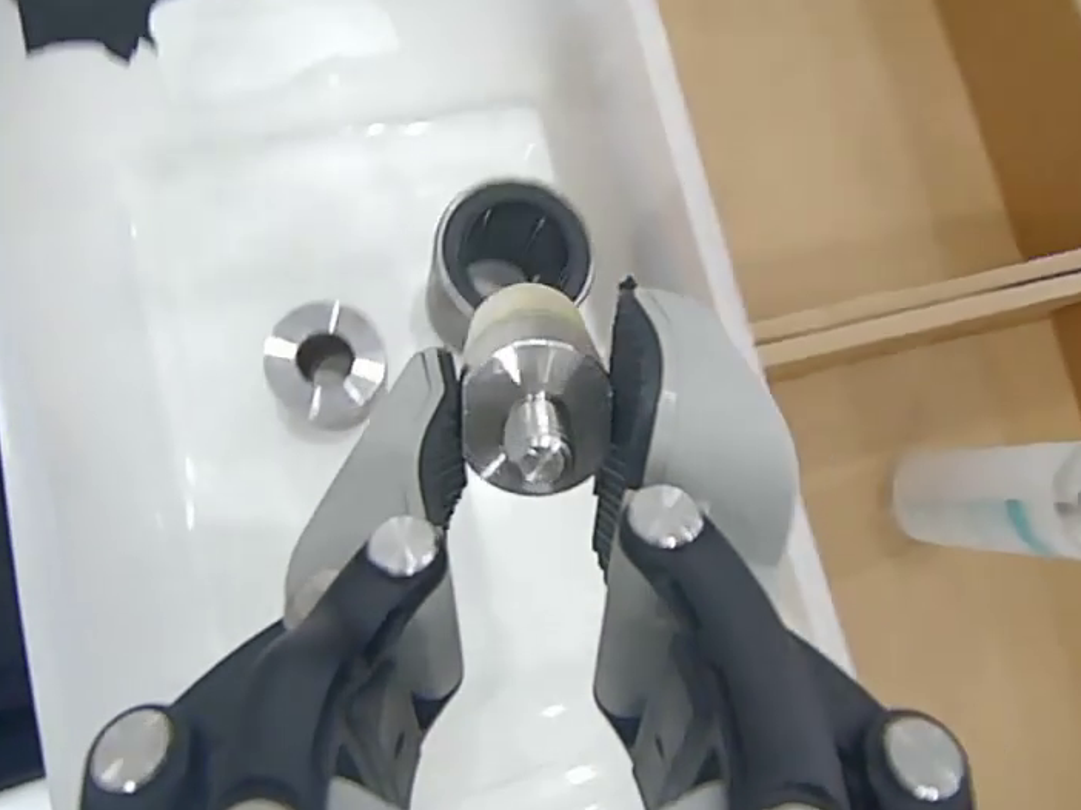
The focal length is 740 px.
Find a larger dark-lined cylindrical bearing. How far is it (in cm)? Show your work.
Pixel: (505, 231)
Edge pixels: (429, 282), (582, 222)
Span in the image = √((582 - 429)² + (282 - 222)²) = 164 px
Physical span ≈ 5.2 cm
Depth = focal length × physical span / span in the image = 740 × 5.2 / 164 = 23.5 cm
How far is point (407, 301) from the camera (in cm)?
29.4
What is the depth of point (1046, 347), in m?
0.342
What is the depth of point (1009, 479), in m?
0.252
